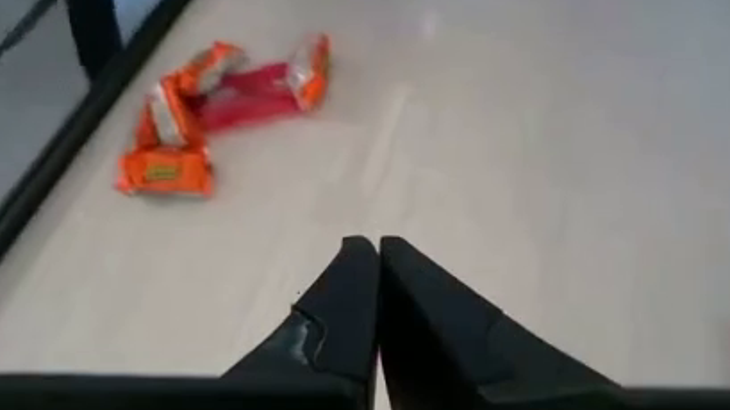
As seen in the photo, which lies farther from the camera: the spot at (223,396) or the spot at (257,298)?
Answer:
the spot at (257,298)
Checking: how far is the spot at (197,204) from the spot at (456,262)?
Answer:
around 19.5 centimetres
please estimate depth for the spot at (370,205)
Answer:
around 42.7 centimetres
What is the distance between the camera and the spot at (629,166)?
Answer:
around 43.5 centimetres
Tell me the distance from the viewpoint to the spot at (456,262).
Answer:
around 40.2 centimetres
